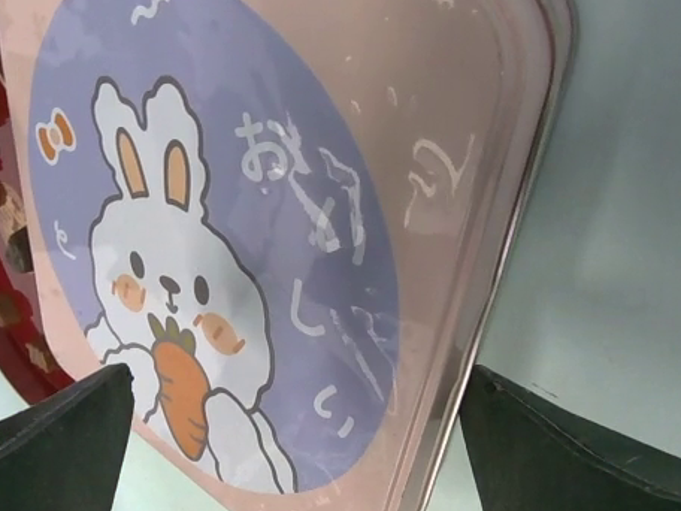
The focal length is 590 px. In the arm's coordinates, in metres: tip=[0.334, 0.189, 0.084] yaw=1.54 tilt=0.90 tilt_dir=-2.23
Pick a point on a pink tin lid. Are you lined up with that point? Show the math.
Pink tin lid: pixel (278, 165)
Where the gripper would land if lowered vertically: (314, 366)
Error right in the picture ≈ -0.010 m
Error up in the picture ≈ 0.052 m
Picture right, in the arm's axes = (cos(yaw), sin(yaw)) = (cos(1.54), sin(1.54)) = (0.031, 1.000)
Picture up, in the arm's axes = (-sin(yaw), cos(yaw)) = (-1.000, 0.031)
Move = error right × picture right + error up × picture up = -0.010 × (0.031, 1.000) + 0.052 × (-1.000, 0.031) = (-0.052, -0.008) m
Target = tip + move = (0.334, 0.189) + (-0.052, -0.008) = (0.282, 0.181) m
Distance to move = √((-0.052)² + (-0.008)²) = 0.053 m
Lined up (within 0.02 m)? 0.053 ≥ 0.02, so no
